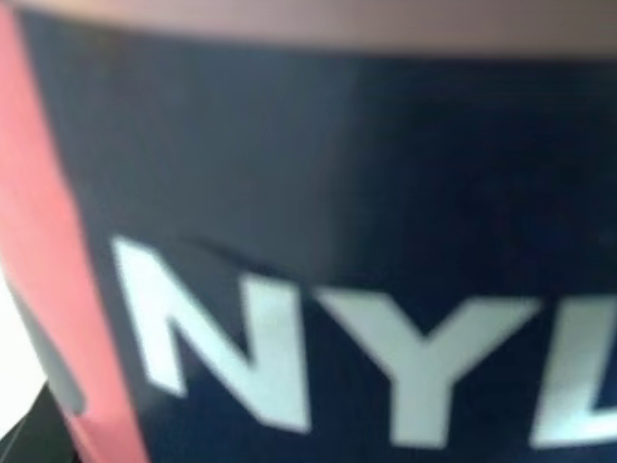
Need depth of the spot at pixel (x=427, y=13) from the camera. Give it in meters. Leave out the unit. 0.035
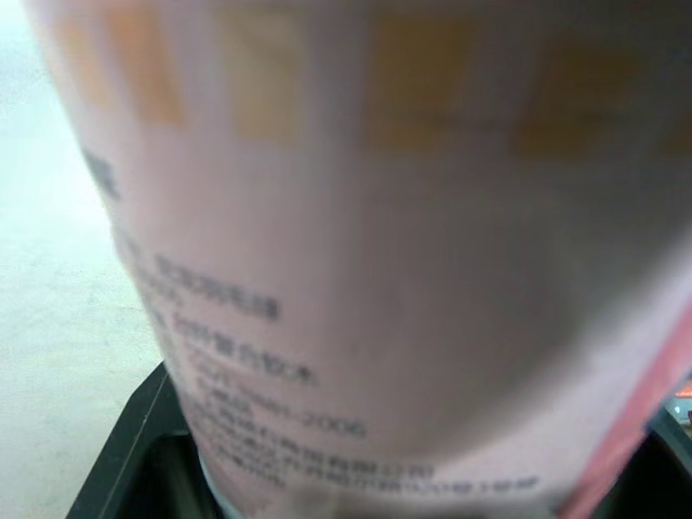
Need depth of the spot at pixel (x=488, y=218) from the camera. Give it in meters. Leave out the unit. 0.053
